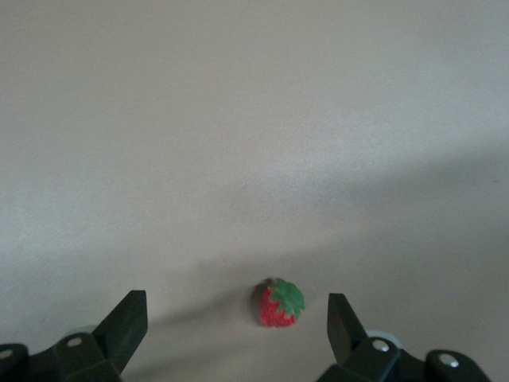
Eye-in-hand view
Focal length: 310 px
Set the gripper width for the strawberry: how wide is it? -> About 3.0 cm
